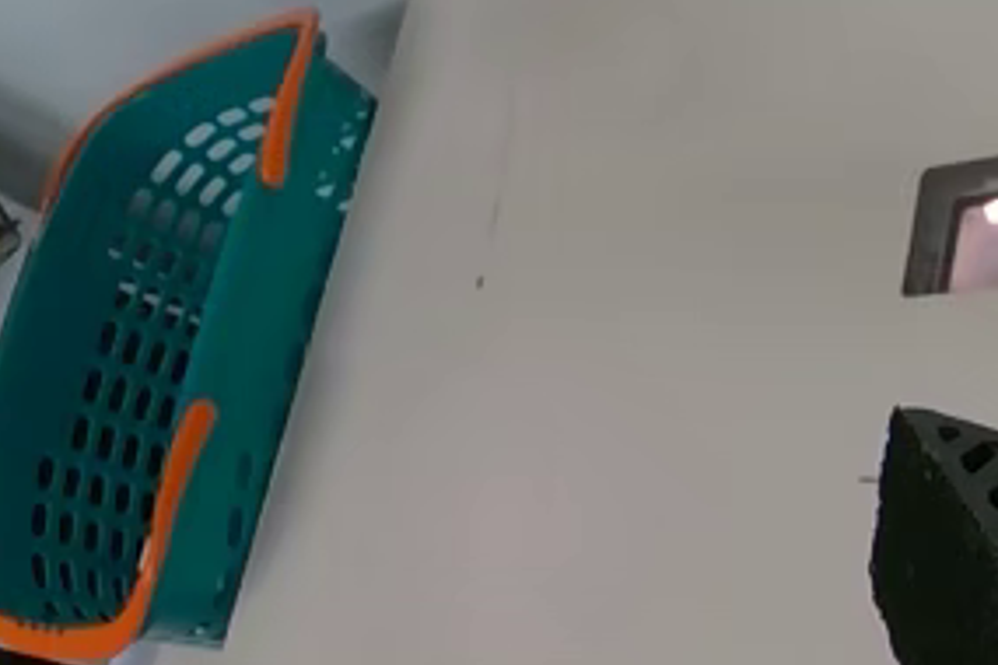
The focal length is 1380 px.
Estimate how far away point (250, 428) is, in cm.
72.8
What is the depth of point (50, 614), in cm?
86.3
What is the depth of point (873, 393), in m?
0.488
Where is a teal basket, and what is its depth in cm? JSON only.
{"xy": [145, 369], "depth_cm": 94.0}
